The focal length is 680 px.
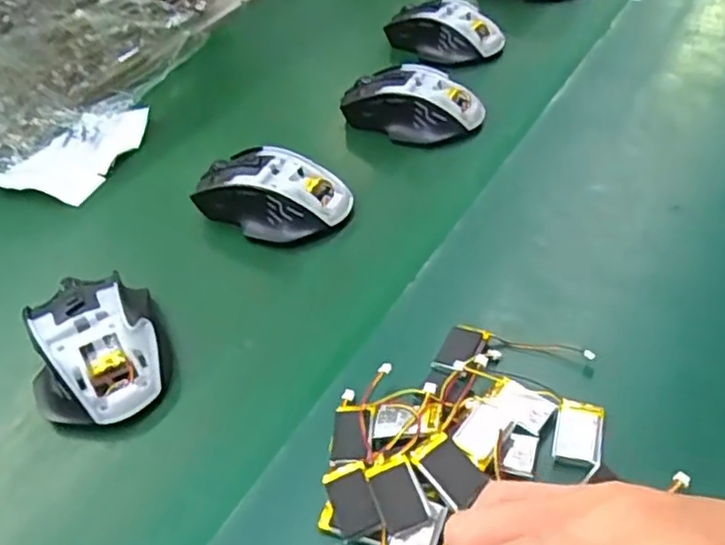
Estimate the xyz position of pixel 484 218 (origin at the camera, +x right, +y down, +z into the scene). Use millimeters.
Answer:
(77, -34, 431)

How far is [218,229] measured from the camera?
0.482 metres

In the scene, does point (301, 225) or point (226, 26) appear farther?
point (226, 26)

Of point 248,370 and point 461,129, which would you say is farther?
point 461,129

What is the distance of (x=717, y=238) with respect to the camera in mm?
410

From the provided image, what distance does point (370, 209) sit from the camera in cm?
47.7

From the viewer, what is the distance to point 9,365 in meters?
0.414

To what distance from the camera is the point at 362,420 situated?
1.067 feet

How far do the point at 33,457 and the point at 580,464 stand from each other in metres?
0.279

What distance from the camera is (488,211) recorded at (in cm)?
43.7

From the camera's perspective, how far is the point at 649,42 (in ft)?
1.970

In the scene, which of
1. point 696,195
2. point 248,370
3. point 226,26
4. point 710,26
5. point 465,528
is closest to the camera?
point 465,528

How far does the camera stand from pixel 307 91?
931 mm

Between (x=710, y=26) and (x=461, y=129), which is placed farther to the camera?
(x=710, y=26)

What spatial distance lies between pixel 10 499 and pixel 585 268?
336mm

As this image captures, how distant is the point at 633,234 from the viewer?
1.373 feet

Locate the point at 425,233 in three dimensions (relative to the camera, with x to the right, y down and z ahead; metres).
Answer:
(0.043, -0.027, 0.468)

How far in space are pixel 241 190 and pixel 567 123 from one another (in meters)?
0.249

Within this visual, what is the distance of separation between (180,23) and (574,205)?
0.488 meters

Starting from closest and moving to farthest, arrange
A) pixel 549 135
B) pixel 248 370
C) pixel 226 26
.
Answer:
pixel 248 370, pixel 549 135, pixel 226 26

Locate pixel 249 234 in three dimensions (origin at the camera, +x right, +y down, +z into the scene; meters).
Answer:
(-0.077, -0.026, 0.464)

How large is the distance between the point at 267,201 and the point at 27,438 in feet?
0.657

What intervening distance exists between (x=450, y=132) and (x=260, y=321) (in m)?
0.218
